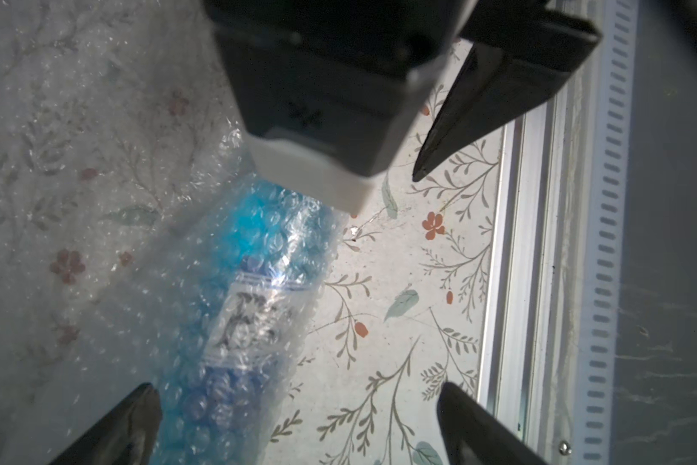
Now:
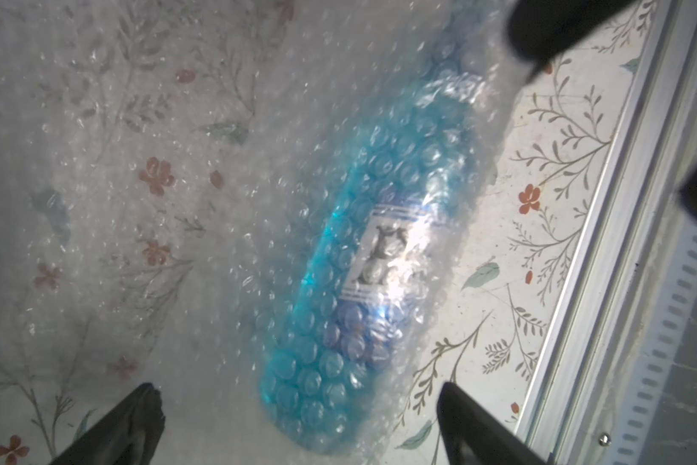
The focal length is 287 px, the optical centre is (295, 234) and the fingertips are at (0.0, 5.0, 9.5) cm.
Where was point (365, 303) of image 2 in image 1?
[232, 368]
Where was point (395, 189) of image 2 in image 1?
[259, 258]
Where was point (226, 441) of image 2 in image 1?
out of view
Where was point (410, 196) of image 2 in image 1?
[268, 263]
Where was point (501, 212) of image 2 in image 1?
[408, 242]
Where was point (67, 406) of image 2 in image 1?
out of view
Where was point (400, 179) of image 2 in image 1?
[263, 248]
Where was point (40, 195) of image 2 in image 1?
out of view
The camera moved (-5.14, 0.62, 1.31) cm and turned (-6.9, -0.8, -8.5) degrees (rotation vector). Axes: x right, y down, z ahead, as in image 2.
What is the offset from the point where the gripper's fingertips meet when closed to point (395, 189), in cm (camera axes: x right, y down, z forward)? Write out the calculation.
Match in image 1: (259, 258)
Lens distortion: small
With the camera's turn undone = (259, 258) rotated by (6.9, 0.8, 8.5) degrees = (263, 218)
Disparity in x = 263 - 395 = -132 px
Pixels from centre = 263 - 295 = -32 px
Depth = (focal length * move right - pixels from centre * move ahead) / disparity = (287 * (-5.14) - (-32) * 1.31) / (-132) = (-1475.18 - (-41.92)) / (-132) = -1433.26 / (-132) = 10.9 cm
Right of the camera = (x - centre x) * depth / focal length = (395 - 295) * 10.9 / 287 = 3.8 cm
Down from the camera = (y - centre y) * depth / focal length = (189 - 234) * 10.9 / 287 = -1.7 cm
Offset = (right, down, depth) - fingertips = (3.8, -1.7, 10.9) - (0.0, 5.0, 9.5) = (3.8, -6.7, 1.4) cm
Between the fingers? no
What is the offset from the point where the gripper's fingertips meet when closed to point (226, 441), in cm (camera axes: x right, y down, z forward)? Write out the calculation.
Match in image 1: out of view, so can't triangulate
Depth ≈ 16.2 cm
Right of the camera ≈ -3.9 cm
Down from the camera ≈ 10.9 cm
Offset = (right, down, depth) - fingertips = (-3.9, 10.9, 16.2) - (0.0, 5.0, 9.5) = (-3.9, 5.9, 6.7) cm
Between the fingers? no
